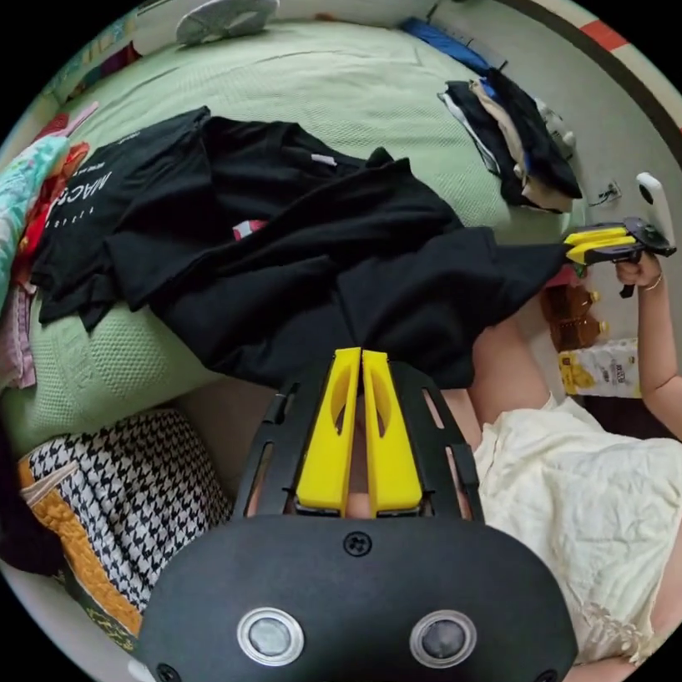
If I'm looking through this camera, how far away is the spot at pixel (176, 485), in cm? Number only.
38.1

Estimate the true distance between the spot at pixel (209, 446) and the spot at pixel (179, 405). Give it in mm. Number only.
162

